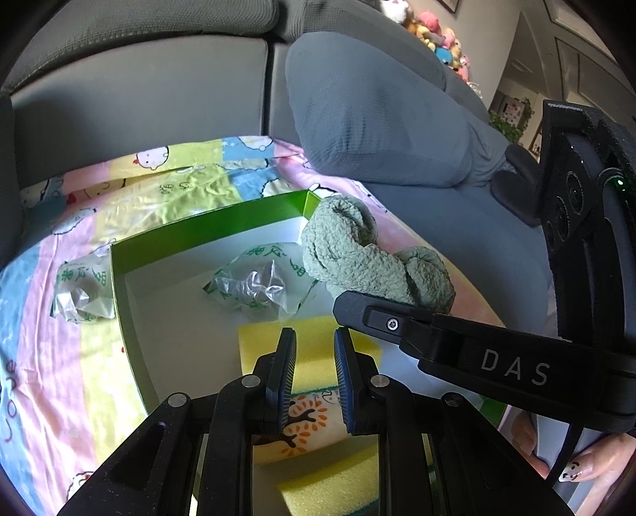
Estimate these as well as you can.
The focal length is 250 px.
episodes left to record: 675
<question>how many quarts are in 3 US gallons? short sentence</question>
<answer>There are 12 quarts in 3 US gallons.</answer>
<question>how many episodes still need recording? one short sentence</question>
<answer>There are 675 episodes left to record.</answer>
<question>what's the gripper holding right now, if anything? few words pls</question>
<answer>nothing, jaws are empty</answer>
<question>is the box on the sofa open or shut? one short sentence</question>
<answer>The box is open, with its contents visible from above.</answer>
<question>Tell me how far it is between the yellow sponges at x=314, y=349 and point x=286, y=454.</question>
<answer>Roughly 2.8 in</answer>
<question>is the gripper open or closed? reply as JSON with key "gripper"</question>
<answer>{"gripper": "open"}</answer>
<question>Which object has the greater depth, point x=461, y=148 or the yellow sponges at x=314, y=349?</question>
<answer>Point x=461, y=148</answer>
<question>distance from point x=251, y=187 to the green-walled box at x=207, y=226?</question>
<answer>Roughly 8.2 in</answer>
